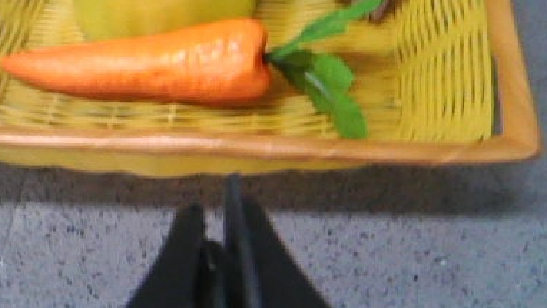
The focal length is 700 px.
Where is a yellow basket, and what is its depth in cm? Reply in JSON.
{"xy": [443, 90], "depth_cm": 33.6}
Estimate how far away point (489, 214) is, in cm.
33.2
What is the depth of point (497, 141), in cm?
28.3
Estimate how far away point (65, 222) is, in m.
0.335
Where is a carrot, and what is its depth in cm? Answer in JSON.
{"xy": [209, 62], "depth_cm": 34.0}
